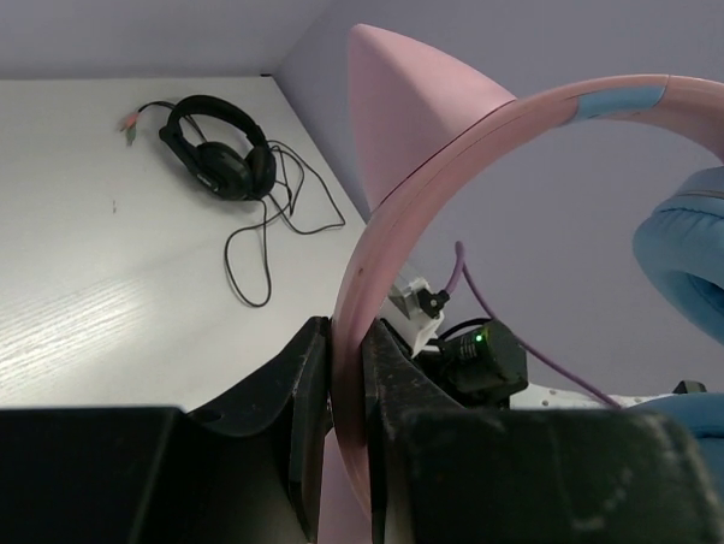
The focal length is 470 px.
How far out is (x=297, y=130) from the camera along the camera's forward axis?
0.925 metres

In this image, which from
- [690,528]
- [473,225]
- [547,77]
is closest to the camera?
[690,528]

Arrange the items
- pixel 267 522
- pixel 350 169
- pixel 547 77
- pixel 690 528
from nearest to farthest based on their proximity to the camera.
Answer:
1. pixel 690 528
2. pixel 267 522
3. pixel 547 77
4. pixel 350 169

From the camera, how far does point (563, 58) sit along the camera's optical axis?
0.692 metres

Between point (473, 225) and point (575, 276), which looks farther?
point (473, 225)

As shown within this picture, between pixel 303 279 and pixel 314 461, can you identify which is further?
pixel 303 279

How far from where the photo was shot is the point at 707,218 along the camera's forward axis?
0.429 feet

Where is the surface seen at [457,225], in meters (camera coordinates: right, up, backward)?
(0.177, 0.085, -0.870)

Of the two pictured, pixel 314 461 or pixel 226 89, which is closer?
pixel 314 461

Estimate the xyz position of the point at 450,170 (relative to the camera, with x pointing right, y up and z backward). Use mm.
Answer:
(22, 25, -116)

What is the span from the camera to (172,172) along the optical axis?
2.206 feet

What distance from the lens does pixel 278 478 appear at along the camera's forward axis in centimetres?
6.6

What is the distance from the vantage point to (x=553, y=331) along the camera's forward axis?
84.3 cm

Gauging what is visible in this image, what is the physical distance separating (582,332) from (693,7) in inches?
19.57

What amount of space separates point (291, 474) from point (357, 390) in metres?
0.052

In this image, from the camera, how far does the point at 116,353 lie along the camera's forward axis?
1.681 feet

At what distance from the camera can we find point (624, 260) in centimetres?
74.0

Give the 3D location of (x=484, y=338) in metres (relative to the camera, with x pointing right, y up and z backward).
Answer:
(0.108, -0.059, -0.417)

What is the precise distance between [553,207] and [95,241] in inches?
26.42

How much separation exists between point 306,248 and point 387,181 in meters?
0.671

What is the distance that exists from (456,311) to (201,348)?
516 mm

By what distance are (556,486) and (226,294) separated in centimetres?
64.7

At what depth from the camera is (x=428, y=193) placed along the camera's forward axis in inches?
4.61
